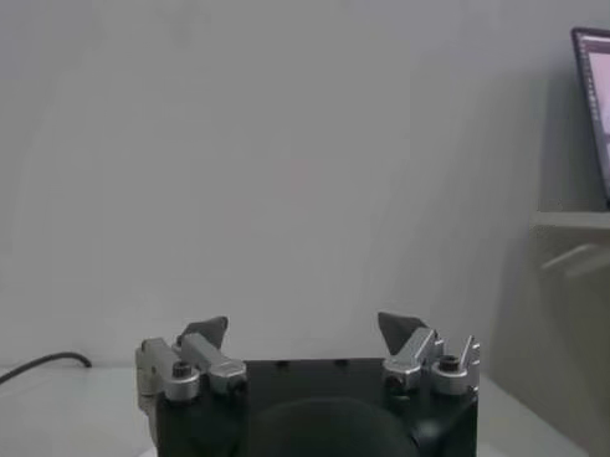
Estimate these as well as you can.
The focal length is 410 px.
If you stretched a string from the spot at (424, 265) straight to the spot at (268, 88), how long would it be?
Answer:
about 0.320 meters
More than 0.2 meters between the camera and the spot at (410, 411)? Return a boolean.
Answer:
false
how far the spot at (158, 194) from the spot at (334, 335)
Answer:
about 0.303 meters
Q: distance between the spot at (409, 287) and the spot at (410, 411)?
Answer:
about 0.459 meters
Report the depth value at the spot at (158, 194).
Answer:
about 0.518 meters
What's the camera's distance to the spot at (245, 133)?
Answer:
about 0.528 meters
